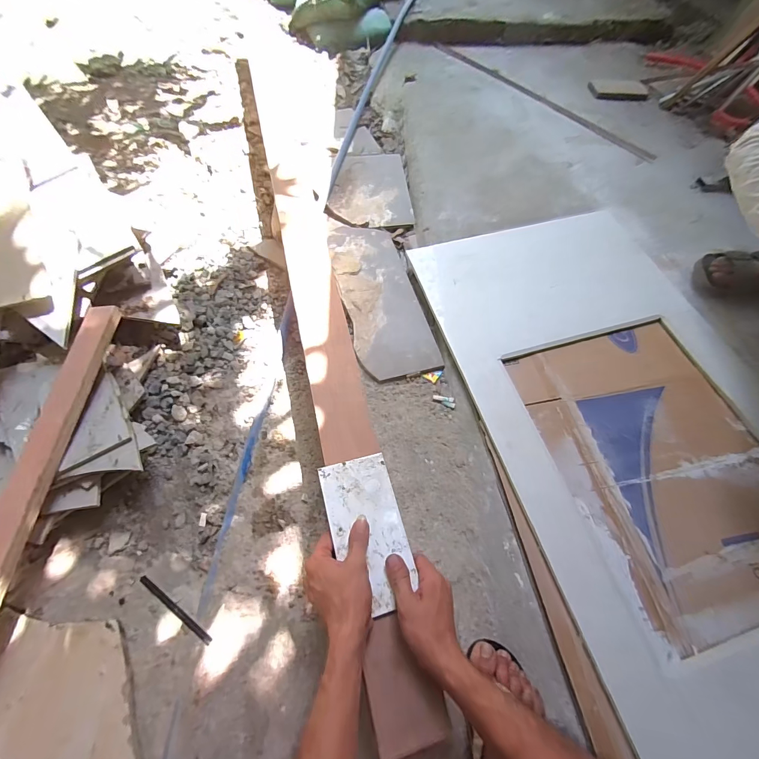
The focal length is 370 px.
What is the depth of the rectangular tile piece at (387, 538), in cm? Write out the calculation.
Opposite edges: (344, 462), (390, 614)
True size ~ 21.8 cm
Size in pixels = sqrt((390 - 344)**2 + (614 - 462)**2) = 159 px
Depth = focal length * true size / size in pixels = 370 * 21.8 / 159 = 50.7 cm
